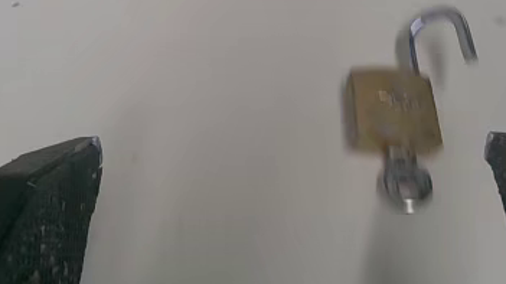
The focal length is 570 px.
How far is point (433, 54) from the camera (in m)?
0.173
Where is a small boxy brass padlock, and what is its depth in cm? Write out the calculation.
Position in the image: (389, 107)
Opposite edges: (346, 81), (436, 112)
Size in pixels = sqrt((436 - 346)^2 + (112 - 81)^2) = 95 px
Actual size: about 2.6 cm
Depth = focal length * actual size / size in pixels = 570 * 2.6 / 95 = 15.6 cm
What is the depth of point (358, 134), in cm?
15.3
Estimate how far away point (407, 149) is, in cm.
15.0
